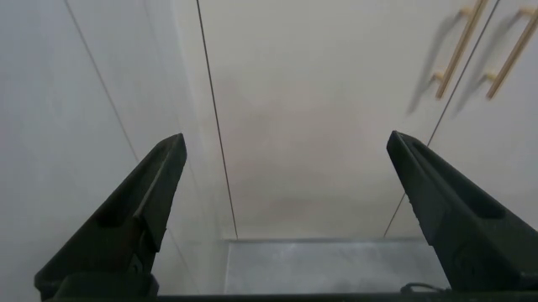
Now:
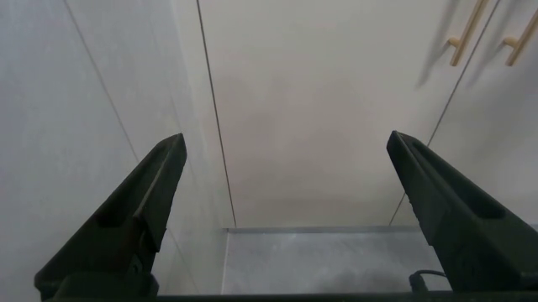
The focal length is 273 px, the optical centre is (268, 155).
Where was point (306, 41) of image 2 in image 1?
[303, 74]
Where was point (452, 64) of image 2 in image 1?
[438, 96]
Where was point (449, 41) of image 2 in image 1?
[434, 75]
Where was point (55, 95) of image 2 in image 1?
[94, 155]
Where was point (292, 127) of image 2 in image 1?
[290, 148]
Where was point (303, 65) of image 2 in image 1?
[300, 95]
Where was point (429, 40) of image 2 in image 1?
[416, 74]
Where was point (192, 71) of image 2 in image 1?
[198, 100]
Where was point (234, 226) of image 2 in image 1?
[235, 236]
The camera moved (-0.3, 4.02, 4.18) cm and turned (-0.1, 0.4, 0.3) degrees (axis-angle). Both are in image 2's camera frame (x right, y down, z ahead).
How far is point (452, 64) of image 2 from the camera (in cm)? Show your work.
Same point in image 1: (438, 96)
Lens distortion: small
Without the rotation = (438, 96) rotated by (0.1, -0.4, -0.3) degrees = (435, 95)
Parallax in y = 95 - 64 = 31 px
Pixels from centre = 95 - 155 = -60 px
Depth = (focal length * move down - pixels from centre * move ahead) / parallax = (273 * 4.02 - (-60) * 4.18) / 31 = (1097.46 - (-250.8)) / 31 = 1348.26 / 31 = 43.5 cm
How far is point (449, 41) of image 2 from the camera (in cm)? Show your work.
Same point in image 1: (434, 75)
Lens distortion: small
Without the rotation = (434, 75) rotated by (0.1, -0.4, -0.3) degrees = (431, 74)
Parallax in y = 74 - 41 = 33 px
Pixels from centre = 74 - 155 = -81 px
Depth = (focal length * move down - pixels from centre * move ahead) / parallax = (273 * 4.02 - (-81) * 4.18) / 33 = (1097.46 - (-338.58)) / 33 = 1436.04 / 33 = 43.5 cm
